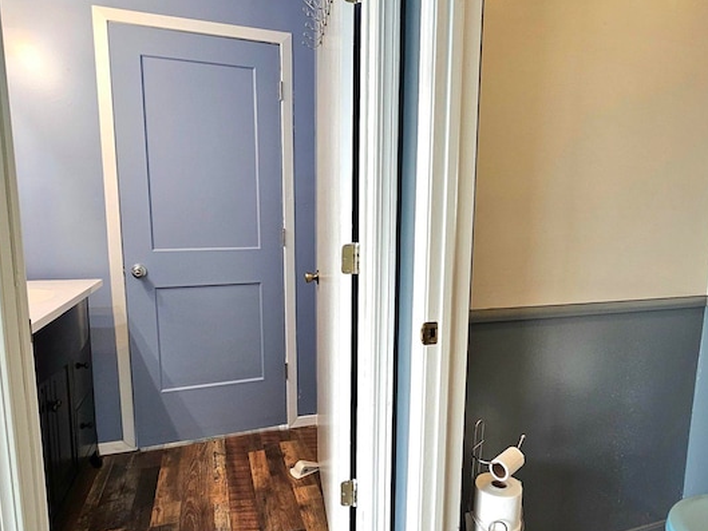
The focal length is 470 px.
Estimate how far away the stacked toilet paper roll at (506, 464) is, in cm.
126.1
